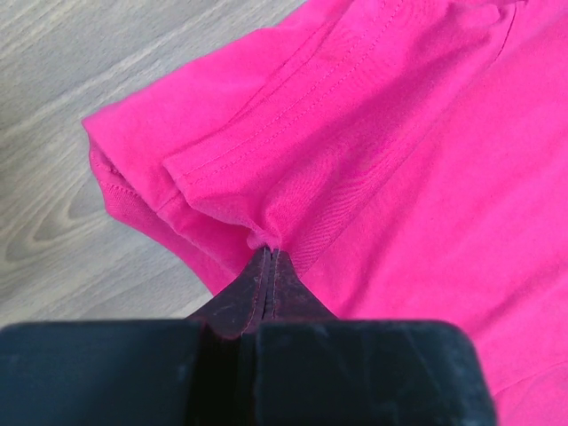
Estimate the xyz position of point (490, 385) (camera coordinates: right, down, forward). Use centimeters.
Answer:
(14.7, 12.1, 24.8)

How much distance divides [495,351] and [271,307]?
232mm

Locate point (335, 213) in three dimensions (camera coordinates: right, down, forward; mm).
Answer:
(25, -2, 180)

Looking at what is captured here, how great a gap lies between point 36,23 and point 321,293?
0.229 metres

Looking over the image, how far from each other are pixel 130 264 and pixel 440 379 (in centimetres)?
22.2

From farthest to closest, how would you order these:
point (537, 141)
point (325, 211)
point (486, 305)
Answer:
point (486, 305)
point (537, 141)
point (325, 211)

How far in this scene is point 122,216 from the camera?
202mm

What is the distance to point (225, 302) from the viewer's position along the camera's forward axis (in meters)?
0.088

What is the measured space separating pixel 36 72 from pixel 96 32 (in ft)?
0.136

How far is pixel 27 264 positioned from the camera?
0.718ft

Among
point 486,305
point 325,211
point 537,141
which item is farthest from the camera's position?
point 486,305

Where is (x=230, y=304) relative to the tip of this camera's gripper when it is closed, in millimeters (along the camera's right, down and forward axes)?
(-8, 5, -64)

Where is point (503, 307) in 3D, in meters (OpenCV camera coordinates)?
(0.148, 0.061, 0.235)

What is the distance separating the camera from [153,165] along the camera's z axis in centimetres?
18.9

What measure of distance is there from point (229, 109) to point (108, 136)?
66 mm

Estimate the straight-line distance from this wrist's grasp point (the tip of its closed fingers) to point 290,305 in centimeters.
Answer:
6.5

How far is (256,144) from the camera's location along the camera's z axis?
193mm

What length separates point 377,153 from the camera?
17.7cm

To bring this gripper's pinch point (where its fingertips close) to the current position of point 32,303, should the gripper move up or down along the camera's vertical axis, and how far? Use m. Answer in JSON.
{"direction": "down", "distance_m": 0.040}

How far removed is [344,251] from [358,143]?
74mm

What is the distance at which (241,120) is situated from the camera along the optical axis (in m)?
0.192

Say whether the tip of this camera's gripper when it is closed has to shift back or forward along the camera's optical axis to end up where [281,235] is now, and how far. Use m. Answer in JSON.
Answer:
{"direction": "forward", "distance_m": 0.032}

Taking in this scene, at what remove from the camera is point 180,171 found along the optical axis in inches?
7.40

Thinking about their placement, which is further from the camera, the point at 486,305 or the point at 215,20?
the point at 486,305

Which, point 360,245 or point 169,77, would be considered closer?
point 169,77

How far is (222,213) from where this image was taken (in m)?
0.181
